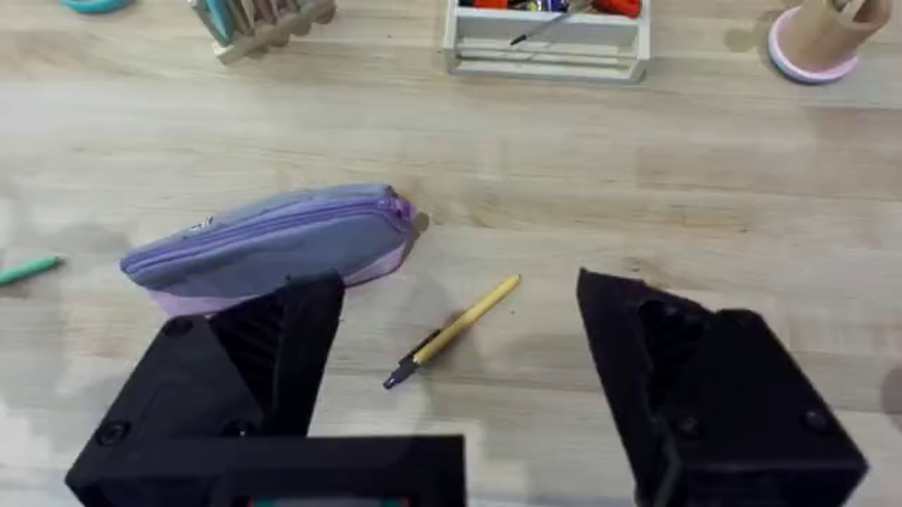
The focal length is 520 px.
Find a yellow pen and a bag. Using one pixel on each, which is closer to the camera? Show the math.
Yellow pen: at (451, 331), depth: about 43.4 cm
Bag: at (275, 240), depth: about 37.1 cm
Depths: 37.1 < 43.4
Closer: bag
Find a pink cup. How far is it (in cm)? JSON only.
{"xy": [818, 35], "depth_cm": 44.2}
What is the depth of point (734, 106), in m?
0.483
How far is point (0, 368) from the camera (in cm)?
45.0
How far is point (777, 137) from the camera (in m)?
0.474
